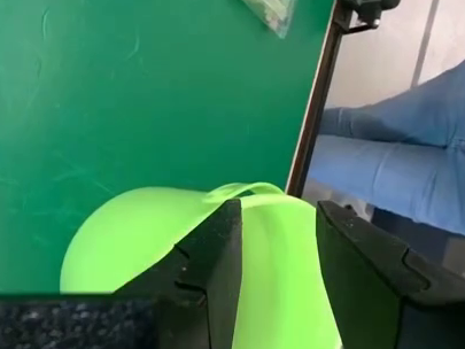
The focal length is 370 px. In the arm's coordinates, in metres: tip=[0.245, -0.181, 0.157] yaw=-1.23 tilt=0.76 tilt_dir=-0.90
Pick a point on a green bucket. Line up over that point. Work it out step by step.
Green bucket: pixel (130, 233)
Spot straight below the gripper: (92, 160)
Gap right in the image ≈ -0.005 m (measured in the arm's xy plane; from this camera angle, the point appears right of the landing spot)
Gap up in the image ≈ -0.029 m
Image right, in the arm's axes = (cos(yaw), sin(yaw)) = (cos(-1.23), sin(-1.23)) = (0.334, -0.942)
Image up, in the arm's axes = (-sin(yaw), cos(yaw)) = (0.942, 0.334)
Move = gap right × image right + gap up × image up = -0.005 × (0.334, -0.942) + (-0.029) × (0.942, 0.334) = (-0.029, -0.005) m
New position = tip + move = (0.245, -0.181) + (-0.029, -0.005) = (0.216, -0.186) m
Length of the move = √((-0.029)² + (-0.005)²) = 0.029 m
Lined up to begin with (within 0.02 m)? 0.029 ≥ 0.02, so no
